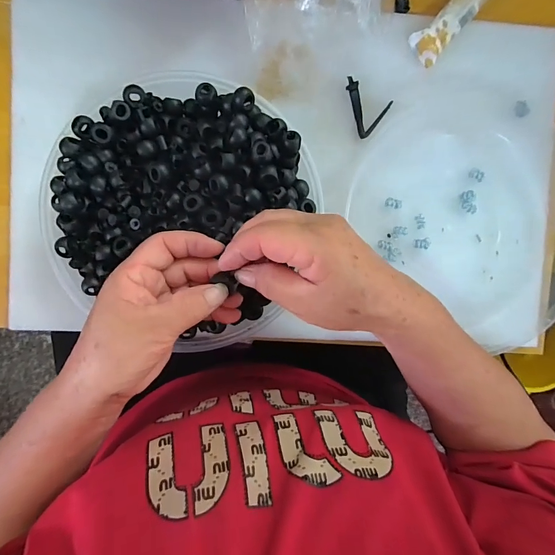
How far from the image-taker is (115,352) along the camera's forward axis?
0.204 m

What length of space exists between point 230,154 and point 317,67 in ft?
0.436

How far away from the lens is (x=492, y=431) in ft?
0.862

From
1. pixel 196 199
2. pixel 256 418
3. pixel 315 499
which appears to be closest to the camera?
pixel 315 499

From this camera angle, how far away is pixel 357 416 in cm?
27.3

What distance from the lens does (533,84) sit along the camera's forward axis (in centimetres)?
35.2

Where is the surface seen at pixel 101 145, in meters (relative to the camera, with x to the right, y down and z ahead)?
(-0.141, -0.106, 0.279)

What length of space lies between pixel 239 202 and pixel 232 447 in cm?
17.9

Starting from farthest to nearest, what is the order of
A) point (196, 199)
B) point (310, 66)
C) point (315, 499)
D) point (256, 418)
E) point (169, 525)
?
point (310, 66) → point (196, 199) → point (256, 418) → point (315, 499) → point (169, 525)

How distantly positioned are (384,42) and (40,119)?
0.325 m

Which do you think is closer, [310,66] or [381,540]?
[381,540]

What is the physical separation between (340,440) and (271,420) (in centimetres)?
4.8

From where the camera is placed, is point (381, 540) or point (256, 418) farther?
point (256, 418)

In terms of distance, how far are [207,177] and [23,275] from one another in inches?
7.88

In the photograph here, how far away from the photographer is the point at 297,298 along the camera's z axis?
21.4 centimetres

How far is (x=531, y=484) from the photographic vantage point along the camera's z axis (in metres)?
0.245

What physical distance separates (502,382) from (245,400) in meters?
0.194

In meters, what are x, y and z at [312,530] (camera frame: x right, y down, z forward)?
(0.019, 0.141, 0.205)

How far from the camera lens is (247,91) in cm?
27.9

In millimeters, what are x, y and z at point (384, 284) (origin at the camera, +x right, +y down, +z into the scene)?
(63, 4, 214)

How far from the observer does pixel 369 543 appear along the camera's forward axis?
0.203 meters

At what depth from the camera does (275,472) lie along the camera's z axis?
22.7 centimetres

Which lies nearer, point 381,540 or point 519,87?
point 381,540
